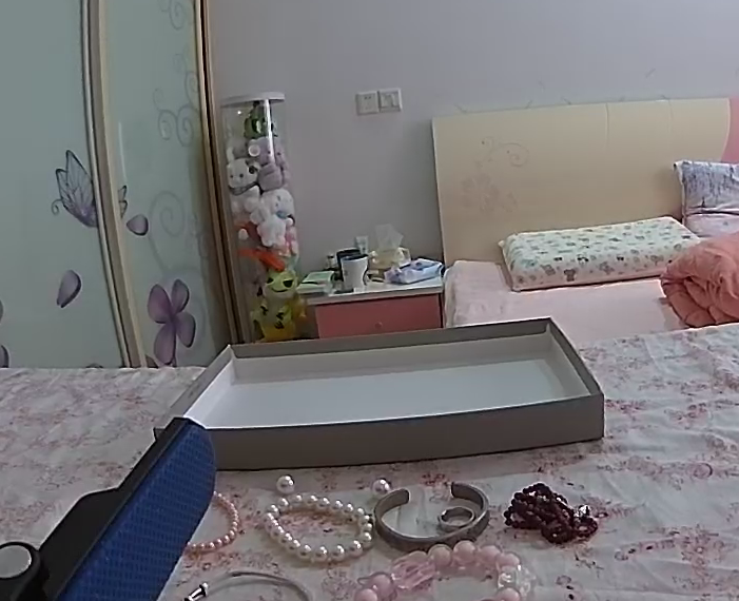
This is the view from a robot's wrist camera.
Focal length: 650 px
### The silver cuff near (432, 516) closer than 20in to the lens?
yes

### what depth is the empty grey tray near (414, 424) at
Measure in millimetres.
about 434mm

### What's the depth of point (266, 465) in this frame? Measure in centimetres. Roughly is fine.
about 45cm

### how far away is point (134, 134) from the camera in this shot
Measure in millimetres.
about 1882mm

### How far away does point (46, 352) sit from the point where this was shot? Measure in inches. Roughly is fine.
about 56in

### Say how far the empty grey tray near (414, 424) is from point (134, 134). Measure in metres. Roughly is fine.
about 1.74m

